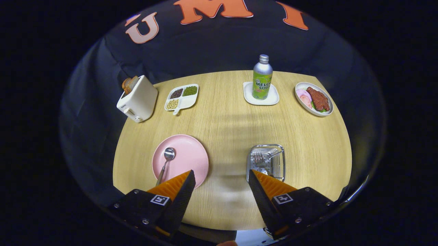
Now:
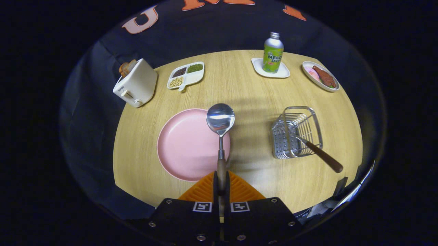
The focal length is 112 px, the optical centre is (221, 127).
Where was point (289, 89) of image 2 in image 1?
[274, 117]
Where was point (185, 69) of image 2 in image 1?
[182, 90]
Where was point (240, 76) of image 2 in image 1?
[229, 103]
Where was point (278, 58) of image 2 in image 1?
[265, 85]
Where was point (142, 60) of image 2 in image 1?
[143, 77]
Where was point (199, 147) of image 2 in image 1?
[185, 167]
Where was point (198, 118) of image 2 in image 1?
[186, 143]
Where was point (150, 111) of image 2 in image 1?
[149, 129]
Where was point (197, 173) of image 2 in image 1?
hidden
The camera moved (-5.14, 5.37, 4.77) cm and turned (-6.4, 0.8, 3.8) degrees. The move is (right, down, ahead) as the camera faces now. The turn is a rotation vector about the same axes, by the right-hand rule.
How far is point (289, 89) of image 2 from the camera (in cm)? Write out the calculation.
Match in image 1: (274, 117)
Lens distortion: too large to triangulate
Depth by eye: about 30.3 cm
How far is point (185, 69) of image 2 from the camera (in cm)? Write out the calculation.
Match in image 1: (182, 90)
Lens distortion: too large to triangulate
Depth by eye: about 41.6 cm
